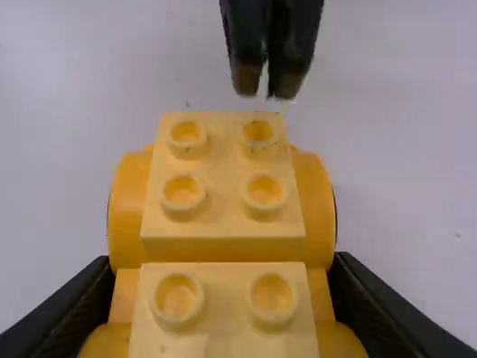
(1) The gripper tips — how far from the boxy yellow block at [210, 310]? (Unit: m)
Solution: ~0.034 meters
